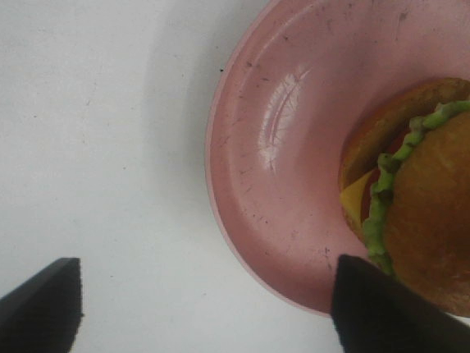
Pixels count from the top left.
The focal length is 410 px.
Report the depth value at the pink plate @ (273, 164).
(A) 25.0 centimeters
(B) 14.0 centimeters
A

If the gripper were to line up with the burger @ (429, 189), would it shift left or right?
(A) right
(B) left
A

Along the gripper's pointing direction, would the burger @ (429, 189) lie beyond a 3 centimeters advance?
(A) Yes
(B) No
A

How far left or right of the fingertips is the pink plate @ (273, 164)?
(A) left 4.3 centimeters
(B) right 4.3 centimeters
B

